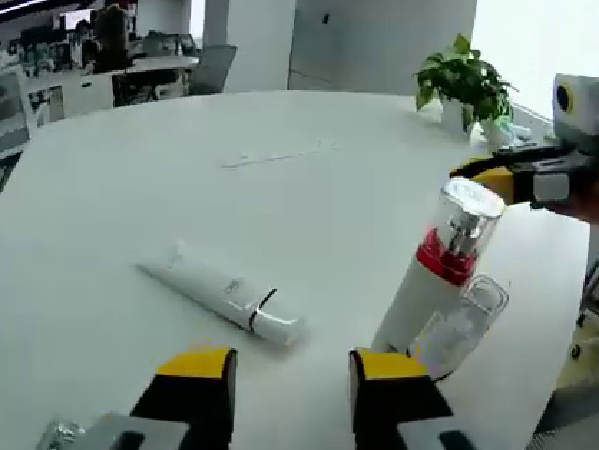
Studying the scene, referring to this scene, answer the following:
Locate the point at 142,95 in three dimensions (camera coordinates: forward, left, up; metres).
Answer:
(2.221, 1.366, 1.132)

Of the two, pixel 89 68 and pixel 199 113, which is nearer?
pixel 199 113

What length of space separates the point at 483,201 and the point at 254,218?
0.975 feet

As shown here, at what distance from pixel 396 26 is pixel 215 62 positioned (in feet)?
6.133

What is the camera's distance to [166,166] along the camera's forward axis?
0.491 meters

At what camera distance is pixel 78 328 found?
214mm

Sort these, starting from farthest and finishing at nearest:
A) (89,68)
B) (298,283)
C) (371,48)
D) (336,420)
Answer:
(371,48)
(89,68)
(298,283)
(336,420)

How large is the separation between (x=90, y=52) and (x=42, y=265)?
10.251ft

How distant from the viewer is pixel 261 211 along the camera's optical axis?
0.411 metres

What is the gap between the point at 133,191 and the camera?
416 millimetres

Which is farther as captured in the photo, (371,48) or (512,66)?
(371,48)

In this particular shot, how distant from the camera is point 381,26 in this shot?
2580 mm

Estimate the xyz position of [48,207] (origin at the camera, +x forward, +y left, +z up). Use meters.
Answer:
(0.351, 0.390, 0.024)

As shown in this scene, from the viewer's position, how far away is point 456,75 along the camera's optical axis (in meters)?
0.868

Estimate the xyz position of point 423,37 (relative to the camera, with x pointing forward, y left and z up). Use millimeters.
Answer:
(2285, -1193, 1740)

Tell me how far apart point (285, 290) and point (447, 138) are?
889mm

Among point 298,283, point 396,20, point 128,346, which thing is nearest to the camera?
point 128,346

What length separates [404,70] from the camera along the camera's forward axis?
256.7 centimetres

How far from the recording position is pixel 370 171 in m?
0.576

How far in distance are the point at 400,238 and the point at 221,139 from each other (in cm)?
43.1

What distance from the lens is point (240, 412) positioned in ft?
0.620

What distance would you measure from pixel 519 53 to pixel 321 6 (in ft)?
8.072
